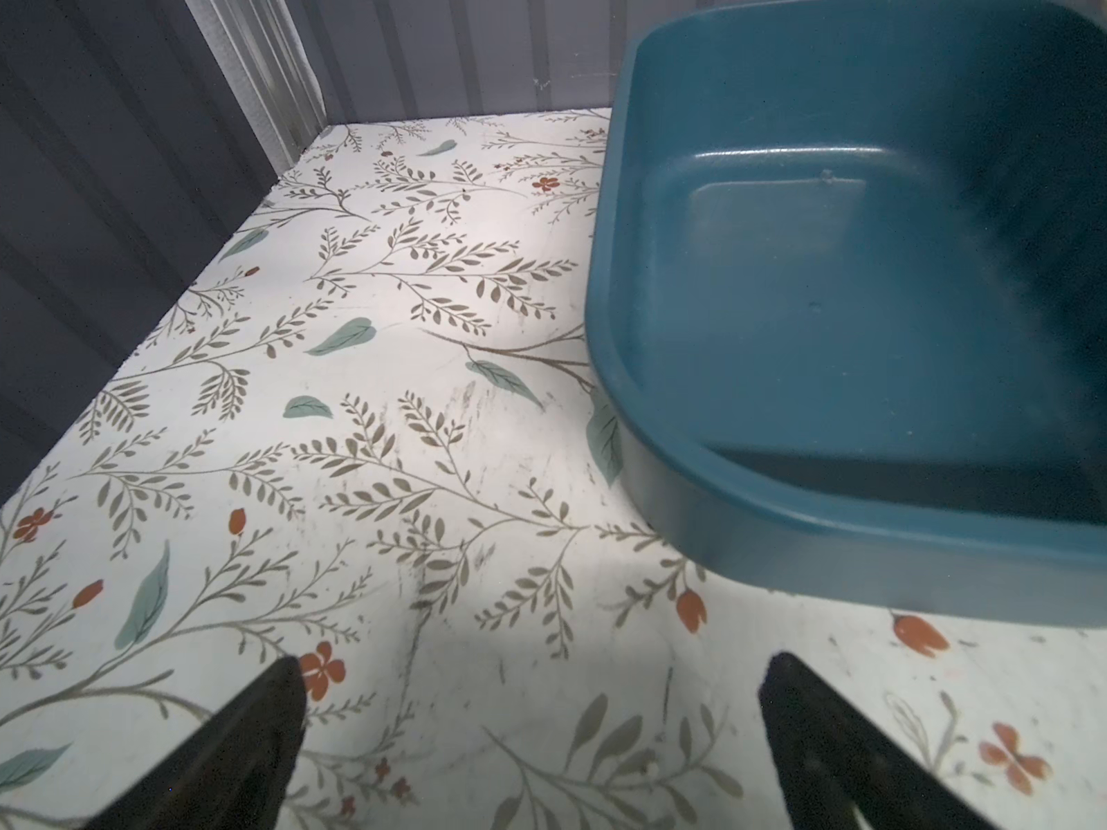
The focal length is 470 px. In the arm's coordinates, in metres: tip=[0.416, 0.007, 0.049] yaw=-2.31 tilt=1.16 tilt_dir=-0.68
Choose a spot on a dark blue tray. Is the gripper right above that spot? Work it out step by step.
Dark blue tray: at (894, 278)
Where the gripper would land: (547, 717)
Error right in the picture ≈ 0.148 m
Error up in the picture ≈ 0.139 m
Picture right, in the arm's axes = (cos(yaw), sin(yaw)) = (cos(-2.31), sin(-2.31)) = (-0.674, -0.739)
Picture up, in the arm's axes = (-sin(yaw), cos(yaw)) = (0.739, -0.674)
Move = error right × picture right + error up × picture up = 0.148 × (-0.674, -0.739) + 0.139 × (0.739, -0.674) = (0.003, -0.203) m
Goal = tip + move = (0.416, 0.007) + (0.003, -0.203) = (0.419, -0.196) m
Distance to move = √(0.003² + (-0.203)²) = 0.203 m
Lined up (within 0.02 m)? 0.203 ≥ 0.02, so no
